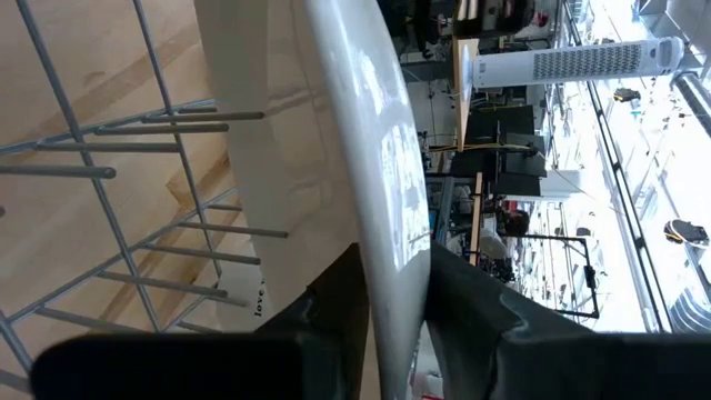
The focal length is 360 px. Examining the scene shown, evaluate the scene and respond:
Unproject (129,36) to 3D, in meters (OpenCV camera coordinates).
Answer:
(-0.165, -0.121, 0.265)

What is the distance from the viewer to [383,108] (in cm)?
7.6

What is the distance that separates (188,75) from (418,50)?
2800 millimetres

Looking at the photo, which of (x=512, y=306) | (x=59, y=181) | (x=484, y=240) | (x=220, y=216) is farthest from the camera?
(x=484, y=240)

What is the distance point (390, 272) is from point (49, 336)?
262 mm

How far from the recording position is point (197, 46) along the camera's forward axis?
12.79 inches

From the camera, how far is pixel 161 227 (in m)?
0.300

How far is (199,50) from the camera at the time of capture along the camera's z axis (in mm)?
327

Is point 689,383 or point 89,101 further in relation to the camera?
point 89,101

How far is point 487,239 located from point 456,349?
12.820 feet

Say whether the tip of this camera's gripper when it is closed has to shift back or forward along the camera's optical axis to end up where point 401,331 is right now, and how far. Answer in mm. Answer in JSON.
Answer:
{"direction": "back", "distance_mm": 33}

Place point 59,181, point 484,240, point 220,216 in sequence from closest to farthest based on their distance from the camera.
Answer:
point 59,181 < point 220,216 < point 484,240

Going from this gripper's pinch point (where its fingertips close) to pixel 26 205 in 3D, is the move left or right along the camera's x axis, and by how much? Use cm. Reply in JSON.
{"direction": "left", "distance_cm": 20.4}

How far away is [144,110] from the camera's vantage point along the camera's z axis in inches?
11.02

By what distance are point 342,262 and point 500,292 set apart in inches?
1.47

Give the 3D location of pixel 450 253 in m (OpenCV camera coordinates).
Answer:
(0.026, 0.014, 0.095)

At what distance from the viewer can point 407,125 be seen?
0.086 meters

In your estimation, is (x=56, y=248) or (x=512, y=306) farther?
(x=56, y=248)

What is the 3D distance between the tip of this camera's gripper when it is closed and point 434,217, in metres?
3.700

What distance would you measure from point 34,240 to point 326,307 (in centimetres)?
23.9

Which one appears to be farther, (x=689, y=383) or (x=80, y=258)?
(x=80, y=258)

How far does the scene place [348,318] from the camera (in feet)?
0.228

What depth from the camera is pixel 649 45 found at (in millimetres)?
1706

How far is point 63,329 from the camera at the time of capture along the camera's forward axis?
0.235 meters

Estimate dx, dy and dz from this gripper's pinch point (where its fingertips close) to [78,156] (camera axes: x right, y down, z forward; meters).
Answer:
(-0.192, -0.047, 0.127)

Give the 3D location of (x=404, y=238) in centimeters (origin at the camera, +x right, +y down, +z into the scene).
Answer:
(1.1, 0.9, 7.9)

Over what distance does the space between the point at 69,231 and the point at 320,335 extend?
0.828 ft
